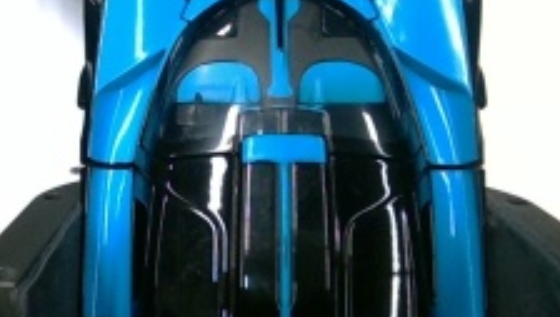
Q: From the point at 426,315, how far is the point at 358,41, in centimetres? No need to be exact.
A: 4 centimetres.
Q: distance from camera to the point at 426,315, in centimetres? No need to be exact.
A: 8 centimetres.
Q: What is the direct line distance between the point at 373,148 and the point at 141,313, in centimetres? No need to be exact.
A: 4 centimetres.
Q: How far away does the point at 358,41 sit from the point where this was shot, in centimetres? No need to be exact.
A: 8 centimetres.
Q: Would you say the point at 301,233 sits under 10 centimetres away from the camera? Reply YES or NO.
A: YES.
